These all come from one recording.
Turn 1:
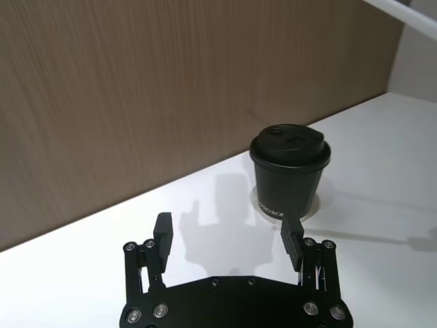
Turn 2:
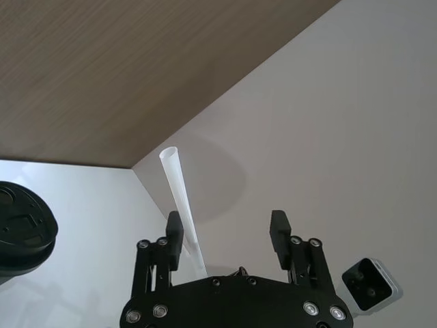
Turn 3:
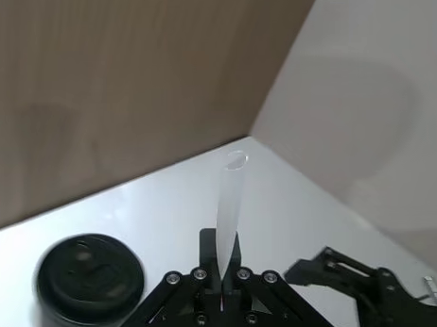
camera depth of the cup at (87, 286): 28.1 cm.
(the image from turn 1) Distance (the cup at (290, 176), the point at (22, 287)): 30.1 cm.
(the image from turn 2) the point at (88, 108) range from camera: 42.8 cm.
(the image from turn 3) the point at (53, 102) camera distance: 38.0 cm.
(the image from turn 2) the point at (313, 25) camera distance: 68.0 cm.
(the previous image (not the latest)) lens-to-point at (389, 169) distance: 61.2 cm.
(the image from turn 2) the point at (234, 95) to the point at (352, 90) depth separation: 9.7 cm.
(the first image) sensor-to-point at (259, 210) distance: 35.0 cm.
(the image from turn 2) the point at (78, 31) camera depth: 29.8 cm.
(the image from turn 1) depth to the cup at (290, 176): 27.9 cm.
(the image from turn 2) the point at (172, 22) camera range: 38.3 cm.
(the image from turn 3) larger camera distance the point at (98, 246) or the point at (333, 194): The point at (333, 194).
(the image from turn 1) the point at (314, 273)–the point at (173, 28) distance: 30.4 cm.
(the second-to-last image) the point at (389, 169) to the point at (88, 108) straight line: 63.8 cm.
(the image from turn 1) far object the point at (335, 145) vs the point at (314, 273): The point at (335, 145).
